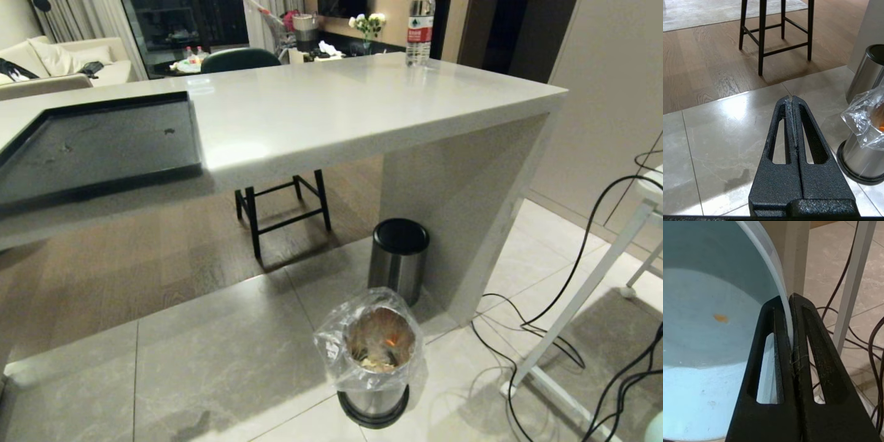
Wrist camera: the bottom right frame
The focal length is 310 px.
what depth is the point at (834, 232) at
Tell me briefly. Around 60.4in.
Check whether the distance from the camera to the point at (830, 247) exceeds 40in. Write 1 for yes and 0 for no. 1
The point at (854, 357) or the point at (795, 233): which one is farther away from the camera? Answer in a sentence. The more distant is the point at (854, 357).
